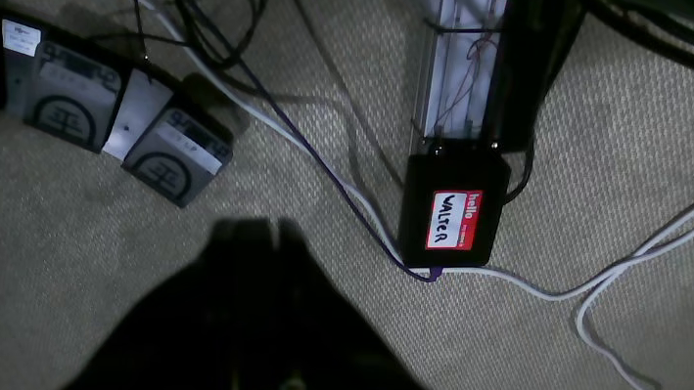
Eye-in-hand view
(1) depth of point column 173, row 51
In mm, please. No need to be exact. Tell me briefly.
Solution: Roughly 577 mm from the viewpoint.
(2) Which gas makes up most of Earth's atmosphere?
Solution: Nitrogen
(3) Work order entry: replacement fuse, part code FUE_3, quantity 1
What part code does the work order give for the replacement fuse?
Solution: The part code for the replacement fuse is FUE_3.
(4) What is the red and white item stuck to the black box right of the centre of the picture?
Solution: A "hello" name tag sticker
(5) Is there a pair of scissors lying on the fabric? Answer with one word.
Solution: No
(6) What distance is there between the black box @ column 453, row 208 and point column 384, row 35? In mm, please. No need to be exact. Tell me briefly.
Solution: About 199 mm.
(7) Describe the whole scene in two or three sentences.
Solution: Several dark electronic-looking items and loose cables lie on a grey woven fabric surface. A black box with a red and white name sticker sits right of centre, attached to a long strip with thin wires visible inside, while grey and black blocks with circular symbols are at the upper left. A dark, blurry shape, probably part of the gripper, blocks the view at the bottom.
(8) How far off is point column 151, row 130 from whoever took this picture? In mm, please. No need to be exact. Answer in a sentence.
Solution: The depth is 577 mm.
